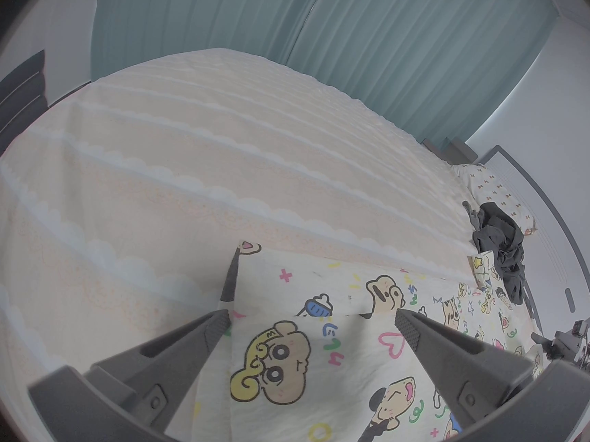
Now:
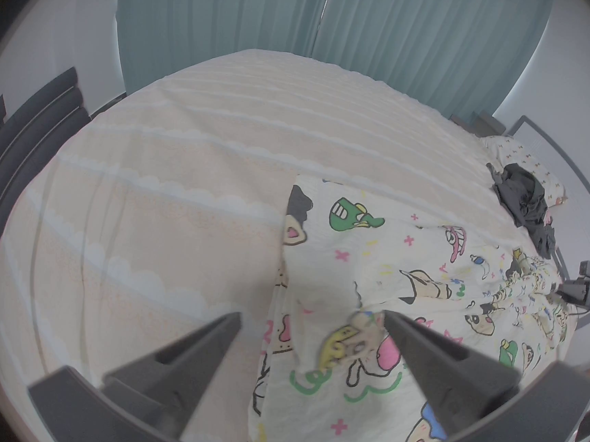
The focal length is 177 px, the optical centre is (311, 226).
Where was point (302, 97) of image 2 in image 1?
[249, 121]
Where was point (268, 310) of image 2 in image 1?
moved
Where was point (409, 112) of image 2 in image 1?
[388, 141]
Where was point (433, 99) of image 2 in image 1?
[408, 122]
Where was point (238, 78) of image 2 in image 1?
[173, 87]
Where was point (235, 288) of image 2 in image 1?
moved
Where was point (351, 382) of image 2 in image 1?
moved
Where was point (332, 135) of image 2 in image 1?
[276, 207]
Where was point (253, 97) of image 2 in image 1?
[171, 124]
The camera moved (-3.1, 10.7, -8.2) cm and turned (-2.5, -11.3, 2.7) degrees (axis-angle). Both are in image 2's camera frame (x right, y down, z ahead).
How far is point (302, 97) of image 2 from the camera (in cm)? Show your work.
In image 1: (249, 121)
Lens distortion: too large to triangulate
Estimated depth ≈ 30.3 cm
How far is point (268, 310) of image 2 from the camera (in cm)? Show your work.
In image 1: it moved, so can't triangulate
Estimated depth ≈ 9.6 cm
